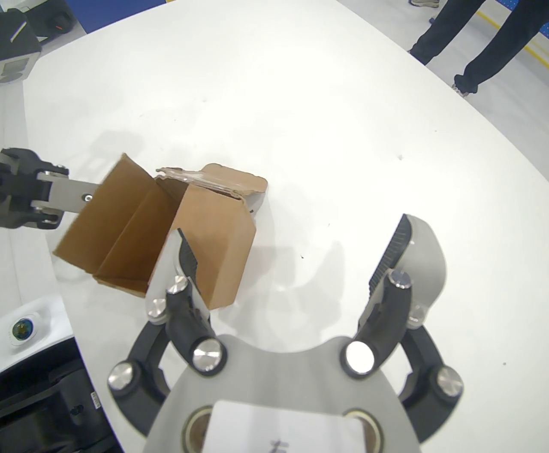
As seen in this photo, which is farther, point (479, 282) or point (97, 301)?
point (479, 282)

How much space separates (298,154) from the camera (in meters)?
0.262

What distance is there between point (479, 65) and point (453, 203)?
1338 mm

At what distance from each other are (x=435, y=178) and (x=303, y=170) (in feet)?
0.559

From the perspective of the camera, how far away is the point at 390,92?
312 millimetres

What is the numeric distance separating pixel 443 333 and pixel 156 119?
0.421 metres

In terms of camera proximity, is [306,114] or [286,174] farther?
[306,114]

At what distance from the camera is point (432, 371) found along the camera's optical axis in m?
0.065

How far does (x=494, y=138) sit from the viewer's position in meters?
0.290

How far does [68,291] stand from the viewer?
0.192 meters

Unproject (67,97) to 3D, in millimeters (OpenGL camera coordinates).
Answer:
(-323, 178, -282)

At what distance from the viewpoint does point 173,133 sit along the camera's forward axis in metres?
0.265

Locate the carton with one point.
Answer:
[172, 227]

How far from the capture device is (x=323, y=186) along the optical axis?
248 millimetres

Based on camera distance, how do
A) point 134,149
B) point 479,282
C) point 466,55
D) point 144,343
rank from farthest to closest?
point 466,55
point 134,149
point 479,282
point 144,343

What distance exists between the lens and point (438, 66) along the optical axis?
1.373 metres

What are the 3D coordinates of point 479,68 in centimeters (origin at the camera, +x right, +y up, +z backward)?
(104.4, 75.6, -98.5)

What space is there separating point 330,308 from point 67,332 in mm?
597
